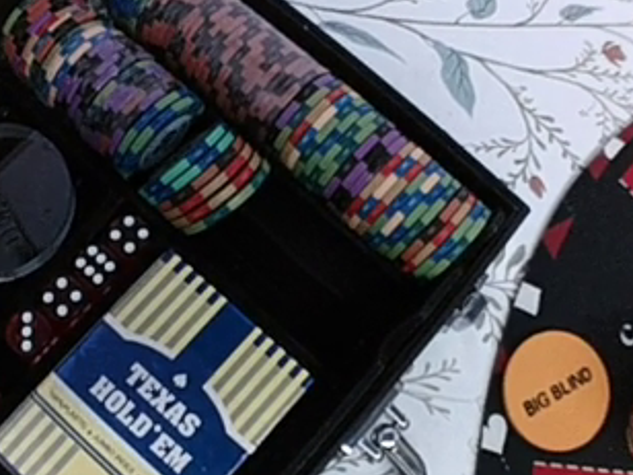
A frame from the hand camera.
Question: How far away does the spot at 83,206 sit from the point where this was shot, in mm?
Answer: 252

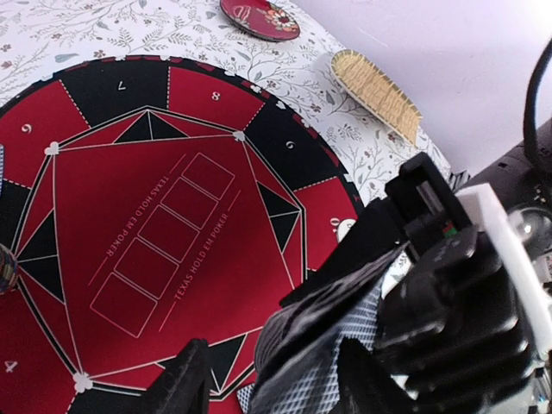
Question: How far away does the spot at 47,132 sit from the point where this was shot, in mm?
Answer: 226

